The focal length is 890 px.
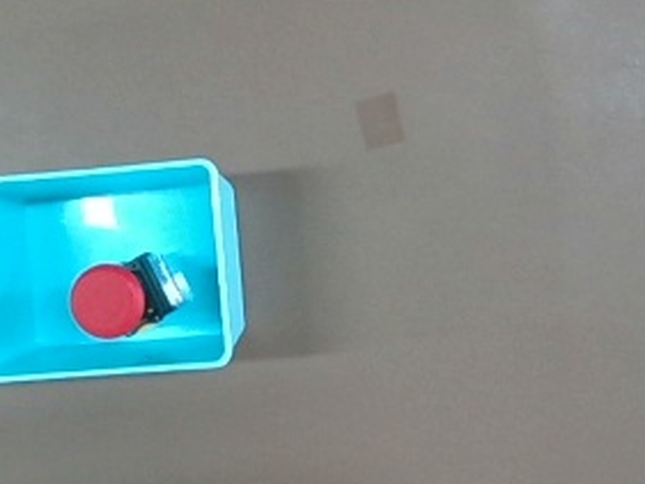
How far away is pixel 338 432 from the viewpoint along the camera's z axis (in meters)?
0.525

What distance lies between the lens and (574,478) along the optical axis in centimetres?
51.0

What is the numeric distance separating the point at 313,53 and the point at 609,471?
29.8 cm

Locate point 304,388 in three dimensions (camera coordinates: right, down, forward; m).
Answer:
(-0.010, 0.086, 0.527)

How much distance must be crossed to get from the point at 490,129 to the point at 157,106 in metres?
0.197

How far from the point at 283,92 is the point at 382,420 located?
201 mm

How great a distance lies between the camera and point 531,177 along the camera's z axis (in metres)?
0.509

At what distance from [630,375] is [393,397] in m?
0.138

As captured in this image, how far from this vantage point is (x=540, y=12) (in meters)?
0.506

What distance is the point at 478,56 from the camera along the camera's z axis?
20.12 inches

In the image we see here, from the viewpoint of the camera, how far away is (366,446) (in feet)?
1.717

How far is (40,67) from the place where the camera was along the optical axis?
541mm

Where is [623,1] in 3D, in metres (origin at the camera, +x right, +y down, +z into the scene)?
(0.173, -0.139, 0.501)

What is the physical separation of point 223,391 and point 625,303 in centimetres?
24.0

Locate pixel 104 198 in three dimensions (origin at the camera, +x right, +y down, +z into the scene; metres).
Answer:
(-0.129, -0.026, 0.538)

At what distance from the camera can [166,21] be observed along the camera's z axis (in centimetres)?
53.2

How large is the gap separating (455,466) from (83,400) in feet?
0.738

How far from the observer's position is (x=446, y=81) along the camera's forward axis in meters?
0.514
